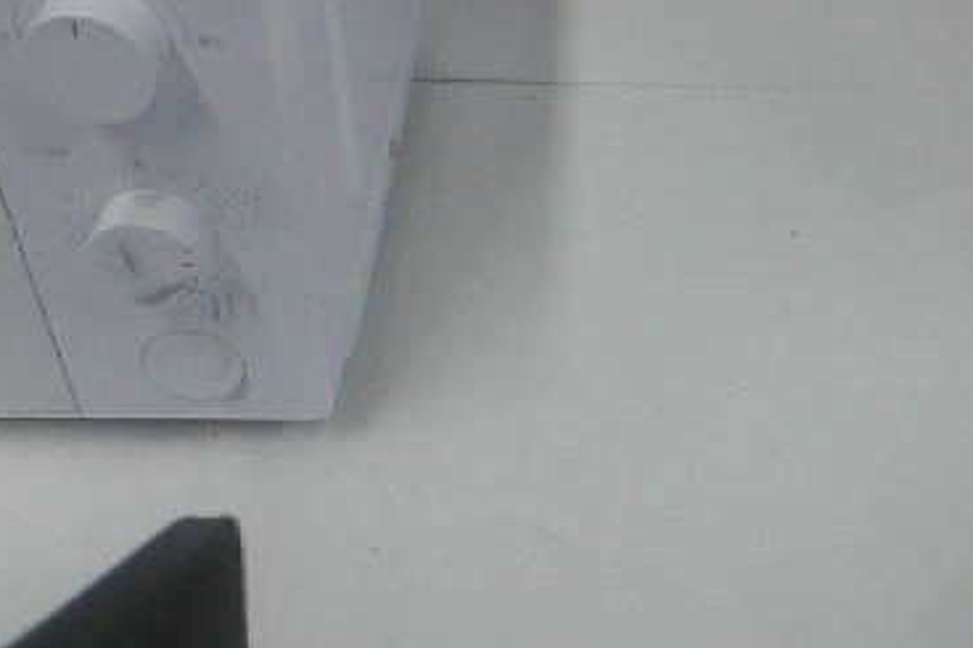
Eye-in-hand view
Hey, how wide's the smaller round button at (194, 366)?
1.4 inches.
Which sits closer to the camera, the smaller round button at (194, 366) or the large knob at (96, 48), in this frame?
The large knob.
